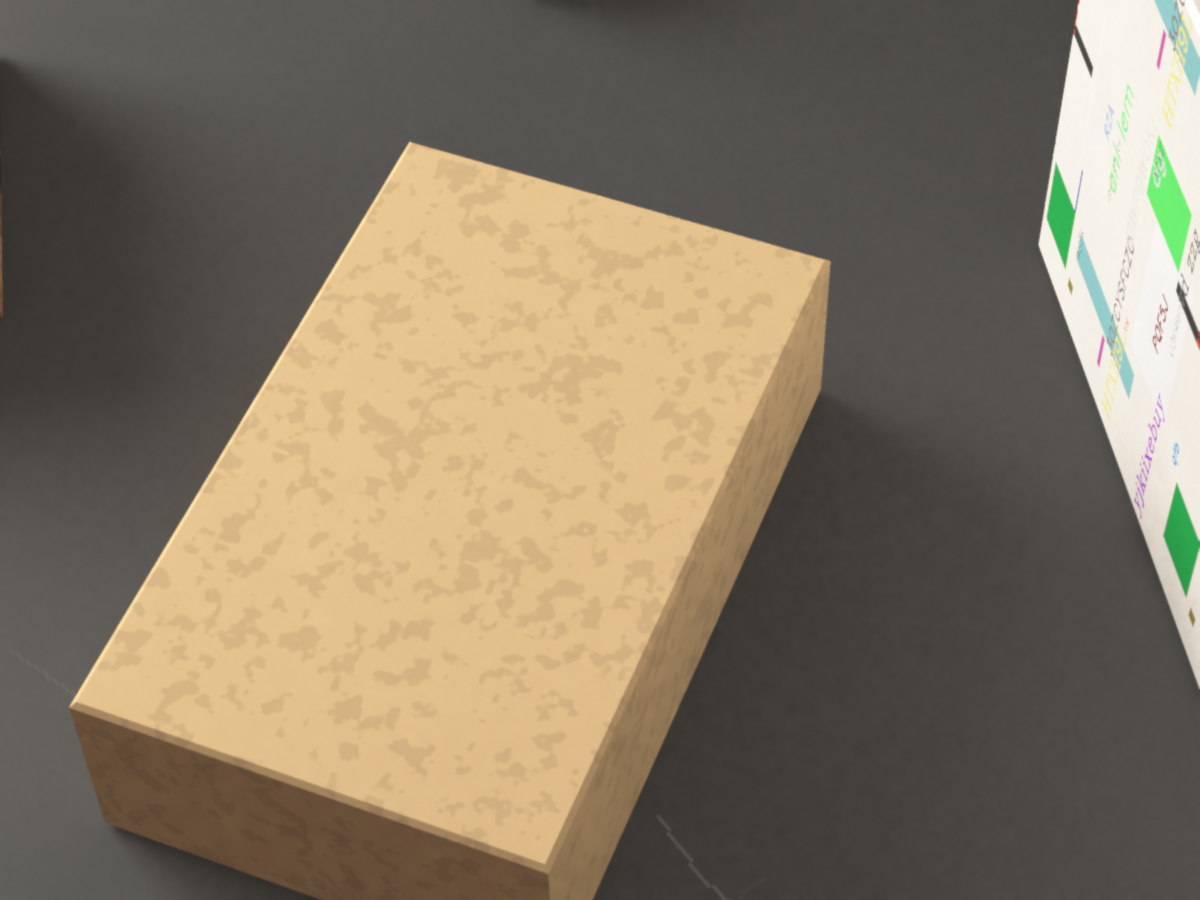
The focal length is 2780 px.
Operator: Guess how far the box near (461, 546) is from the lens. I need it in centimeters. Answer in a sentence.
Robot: Along the camera's viewing axis, the box near (461, 546) is 39.6 centimetres out.
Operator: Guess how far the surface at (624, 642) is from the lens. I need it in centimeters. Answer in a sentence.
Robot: The surface at (624, 642) is at a depth of 38.6 centimetres.
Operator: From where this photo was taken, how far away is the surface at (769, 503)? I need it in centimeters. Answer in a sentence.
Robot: The depth of the surface at (769, 503) is 44.1 centimetres.
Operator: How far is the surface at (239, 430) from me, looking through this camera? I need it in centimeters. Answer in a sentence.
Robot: The surface at (239, 430) sits 41.0 centimetres from the camera.
